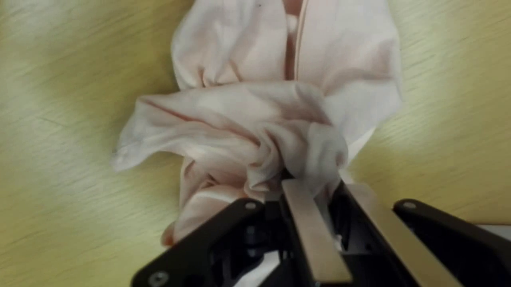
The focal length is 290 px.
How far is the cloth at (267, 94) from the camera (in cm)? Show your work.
Real size ~ 16.8 cm
Edge pixels: (117, 144), (399, 51)
Size in pixels = sqrt((399 - 117)**2 + (144 - 51)**2) = 297 px
Depth = focal length * real size / size in pixels = 290 * 16.8 / 297 = 16.4 cm
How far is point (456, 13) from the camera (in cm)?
18.6
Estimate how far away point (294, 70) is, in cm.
17.0
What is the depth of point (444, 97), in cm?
20.8
